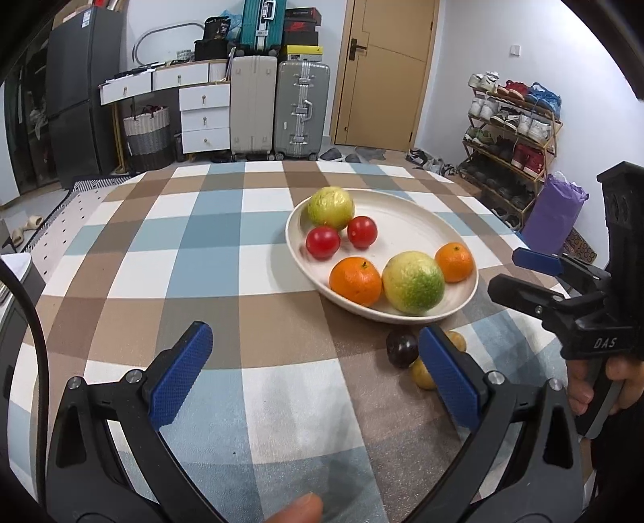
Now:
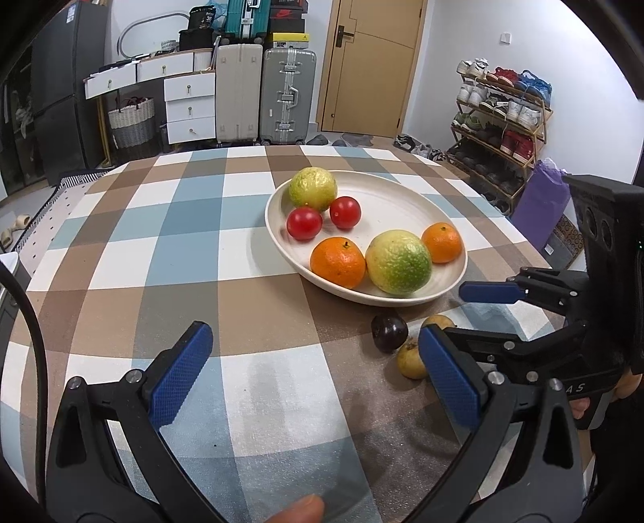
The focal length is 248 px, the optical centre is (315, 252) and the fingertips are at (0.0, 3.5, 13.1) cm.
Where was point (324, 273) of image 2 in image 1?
[342, 292]
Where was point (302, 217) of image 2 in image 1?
[321, 236]
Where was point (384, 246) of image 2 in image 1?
[401, 267]
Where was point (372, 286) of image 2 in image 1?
[387, 304]
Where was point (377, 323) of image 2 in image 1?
[391, 340]
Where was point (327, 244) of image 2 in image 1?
[346, 264]
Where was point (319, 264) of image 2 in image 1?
[338, 283]
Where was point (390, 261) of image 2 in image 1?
[405, 282]
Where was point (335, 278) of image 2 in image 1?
[353, 296]
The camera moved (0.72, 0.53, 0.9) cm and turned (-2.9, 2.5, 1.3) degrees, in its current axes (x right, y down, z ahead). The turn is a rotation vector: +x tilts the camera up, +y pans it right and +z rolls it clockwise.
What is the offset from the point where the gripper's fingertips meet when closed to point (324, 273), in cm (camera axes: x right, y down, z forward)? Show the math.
Match in image 1: (342, 292)
Lens distortion: small
With the camera's turn undone = (342, 292) rotated by (2.9, -2.5, -1.3) degrees = (332, 279)
Shift in x = 332 - 324 = 8 px, too small to triangulate
Estimated depth ≈ 19.0 cm
Right of the camera = (x - centre x) × depth / focal length = (324 - 315) × 19.0 / 248 = 0.7 cm
Down from the camera = (y - centre y) × depth / focal length = (273 - 252) × 19.0 / 248 = 1.6 cm
Offset = (right, down, depth) - fingertips = (0.7, 1.6, 19.0) - (0.0, 3.5, 13.1) = (0.7, -1.9, 5.9) cm
Between the fingers? no
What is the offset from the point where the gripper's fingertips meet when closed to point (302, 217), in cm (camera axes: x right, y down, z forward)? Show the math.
Match in image 1: (321, 236)
Lens distortion: small
With the camera's turn undone = (321, 236) rotated by (2.9, -2.5, -1.3) degrees = (310, 223)
Shift in x = 310 - 302 = 8 px, too small to triangulate
Estimated depth ≈ 23.5 cm
Right of the camera = (x - centre x) × depth / focal length = (302 - 315) × 23.5 / 248 = -1.2 cm
Down from the camera = (y - centre y) × depth / focal length = (217 - 252) × 23.5 / 248 = -3.3 cm
Offset = (right, down, depth) - fingertips = (-1.2, -3.3, 23.5) - (0.0, 3.5, 13.1) = (-1.2, -6.8, 10.4) cm
Between the fingers? no
